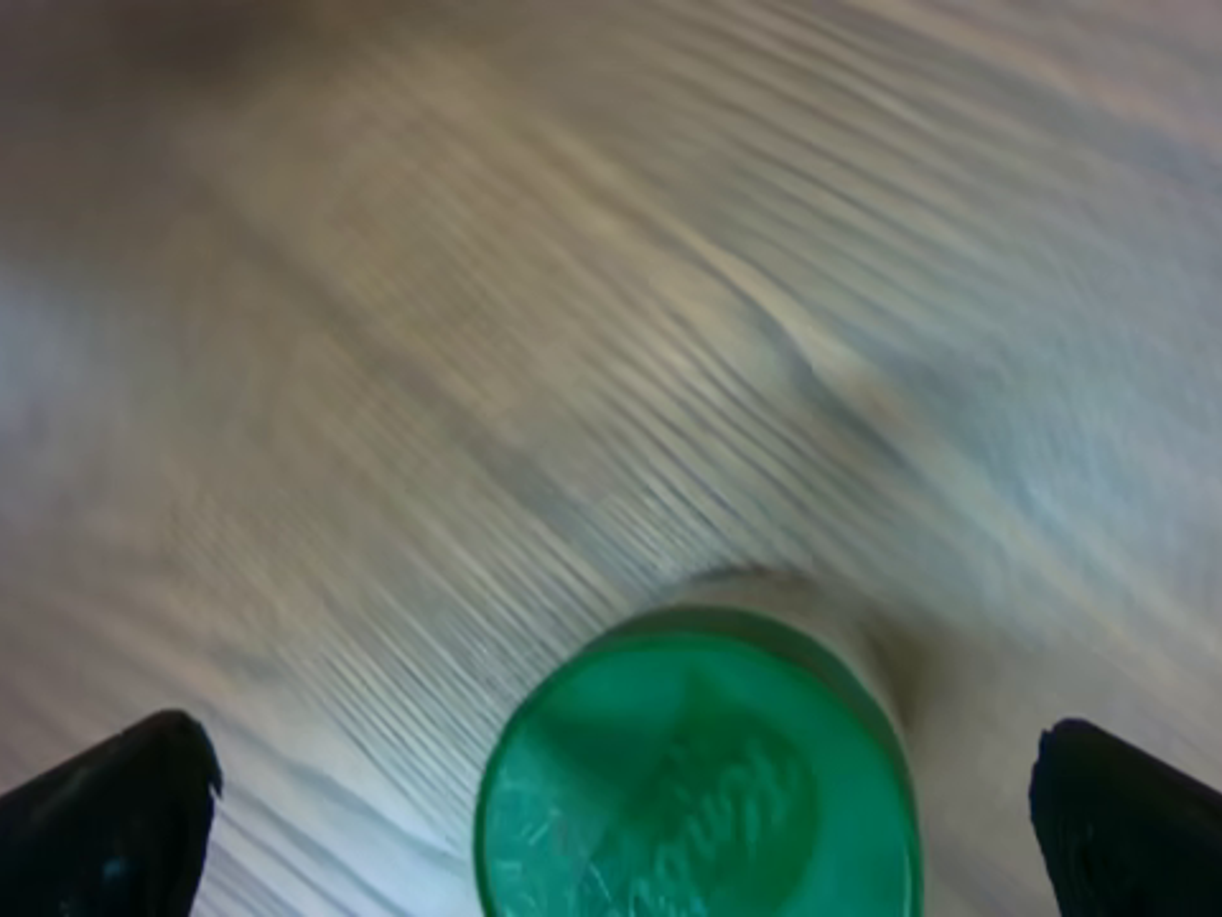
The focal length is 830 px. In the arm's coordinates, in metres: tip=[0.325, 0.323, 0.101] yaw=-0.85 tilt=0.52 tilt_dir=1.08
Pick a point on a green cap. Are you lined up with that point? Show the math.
Green cap: at (696, 793)
Going straight down, the gripper lands at: (670, 713)
Gap right in the image ≈ 0.003 m
Gap up in the image ≈ -0.010 m
Image right, in the arm's axes = (cos(yaw), sin(yaw)) = (cos(-0.85), sin(-0.85)) = (0.660, -0.751)
Image up, in the arm's axes = (-sin(yaw), cos(yaw)) = (0.751, 0.660)
Move = gap right × image right + gap up × image up = 0.003 × (0.660, -0.751) + (-0.010) × (0.751, 0.660) = (-0.006, -0.009) m
Target = tip + move = (0.325, 0.323) + (-0.006, -0.009) = (0.319, 0.314) m
Distance to move = √((-0.006)² + (-0.009)²) = 0.011 m
Lined up (within 0.02 m)? 0.011 < 0.02, so yes
